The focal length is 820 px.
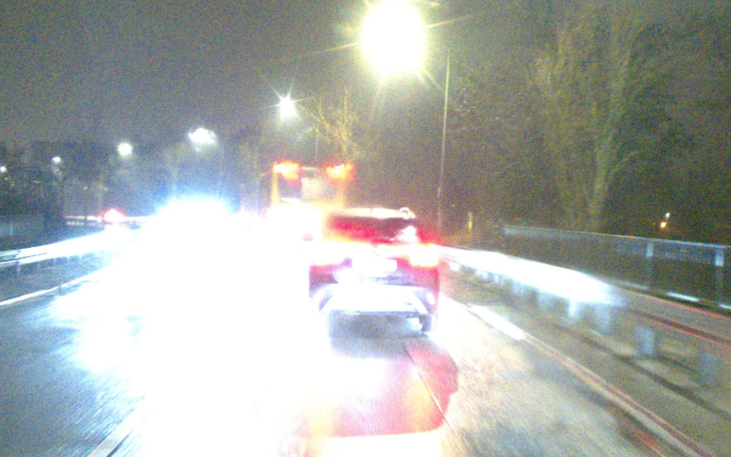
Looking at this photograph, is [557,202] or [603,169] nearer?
[603,169]

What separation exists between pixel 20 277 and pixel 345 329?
30.3 ft

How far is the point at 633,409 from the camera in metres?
6.32

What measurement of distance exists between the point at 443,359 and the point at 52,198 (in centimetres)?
3315

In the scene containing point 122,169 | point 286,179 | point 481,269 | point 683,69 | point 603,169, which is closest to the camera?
point 481,269

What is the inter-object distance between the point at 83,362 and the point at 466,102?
18485 millimetres

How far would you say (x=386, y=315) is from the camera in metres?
9.57

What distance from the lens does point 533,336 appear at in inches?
389

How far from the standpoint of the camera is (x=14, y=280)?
1603cm

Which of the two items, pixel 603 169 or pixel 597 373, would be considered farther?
pixel 603 169

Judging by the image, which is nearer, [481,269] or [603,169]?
[481,269]

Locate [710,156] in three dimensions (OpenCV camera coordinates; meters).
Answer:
(8.38, -1.65, 19.47)

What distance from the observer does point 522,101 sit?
81.3ft

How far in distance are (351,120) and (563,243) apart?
2092 cm

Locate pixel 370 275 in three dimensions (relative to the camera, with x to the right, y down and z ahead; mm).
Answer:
(63, 526, 9592)

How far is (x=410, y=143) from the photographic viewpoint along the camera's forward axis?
2057 inches

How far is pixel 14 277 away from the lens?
1616cm

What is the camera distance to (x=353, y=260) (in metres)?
9.61

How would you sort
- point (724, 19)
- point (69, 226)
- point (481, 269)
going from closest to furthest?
point (481, 269), point (724, 19), point (69, 226)

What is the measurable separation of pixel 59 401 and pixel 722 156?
668 inches

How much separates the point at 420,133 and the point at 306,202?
26.2m

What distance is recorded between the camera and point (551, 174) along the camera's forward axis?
24.8 metres

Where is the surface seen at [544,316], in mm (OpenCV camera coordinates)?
(2498, 1162, 11308)
